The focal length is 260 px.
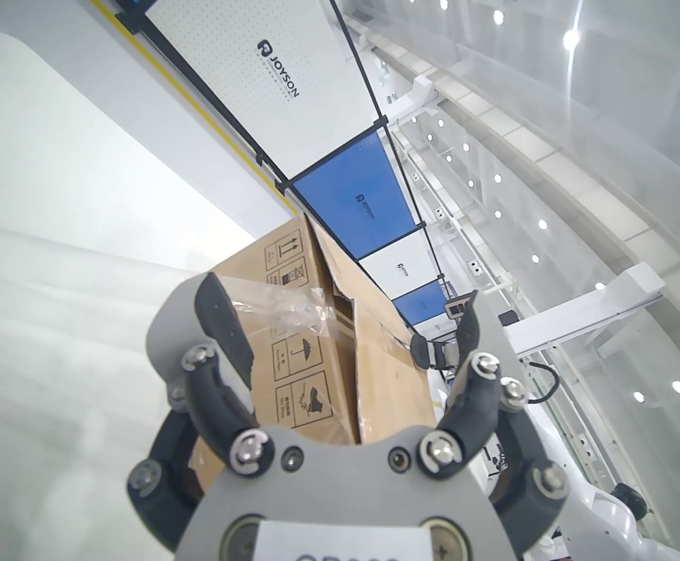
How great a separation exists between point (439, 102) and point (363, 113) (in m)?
7.45

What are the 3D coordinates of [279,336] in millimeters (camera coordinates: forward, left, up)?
(225, 59, -49)

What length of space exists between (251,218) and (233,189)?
0.757ft

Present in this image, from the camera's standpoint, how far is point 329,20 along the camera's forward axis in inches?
63.98

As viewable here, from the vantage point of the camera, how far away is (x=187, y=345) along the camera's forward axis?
79 mm

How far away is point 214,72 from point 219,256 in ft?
6.86

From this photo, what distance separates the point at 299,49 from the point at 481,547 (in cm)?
236.2

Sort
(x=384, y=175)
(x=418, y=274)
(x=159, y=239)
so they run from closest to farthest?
(x=159, y=239), (x=384, y=175), (x=418, y=274)

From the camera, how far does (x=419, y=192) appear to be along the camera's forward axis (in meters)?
8.37

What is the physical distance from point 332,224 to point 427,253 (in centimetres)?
145.9

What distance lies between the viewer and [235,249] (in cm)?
40.8

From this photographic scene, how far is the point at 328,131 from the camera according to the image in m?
2.15

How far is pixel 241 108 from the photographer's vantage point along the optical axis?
1912mm

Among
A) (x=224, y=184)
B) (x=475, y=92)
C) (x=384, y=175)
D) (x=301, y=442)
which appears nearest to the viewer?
(x=301, y=442)

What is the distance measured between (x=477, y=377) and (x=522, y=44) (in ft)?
26.47

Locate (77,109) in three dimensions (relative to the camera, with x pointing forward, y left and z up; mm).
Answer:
(253, 299, 191)

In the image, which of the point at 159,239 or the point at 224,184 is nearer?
the point at 159,239

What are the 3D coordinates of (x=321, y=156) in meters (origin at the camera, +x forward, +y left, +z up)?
(2.326, 0.231, 1.146)

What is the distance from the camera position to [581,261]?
559.6 cm

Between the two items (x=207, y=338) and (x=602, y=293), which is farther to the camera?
(x=602, y=293)

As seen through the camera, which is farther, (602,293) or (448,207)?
(448,207)

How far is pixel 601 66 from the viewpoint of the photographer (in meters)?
3.83

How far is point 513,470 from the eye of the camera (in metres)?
0.07
